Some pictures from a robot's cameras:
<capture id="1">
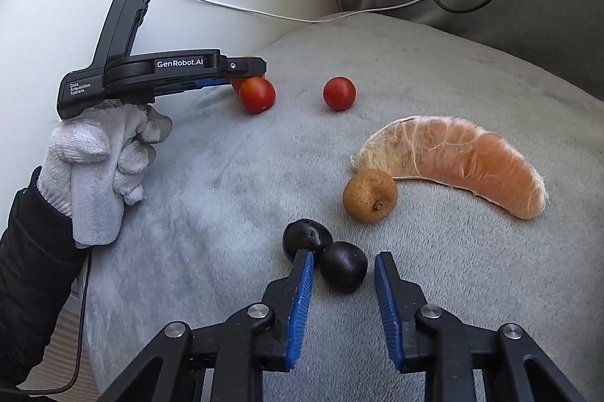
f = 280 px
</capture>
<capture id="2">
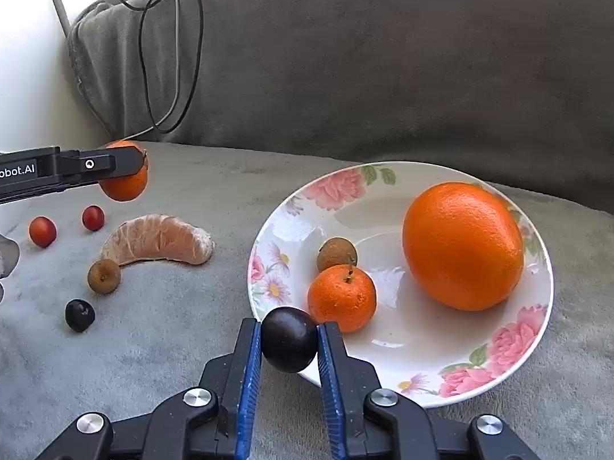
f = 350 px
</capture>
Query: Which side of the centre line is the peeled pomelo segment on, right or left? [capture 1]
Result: Right.
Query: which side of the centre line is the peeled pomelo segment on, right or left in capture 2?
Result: Left.
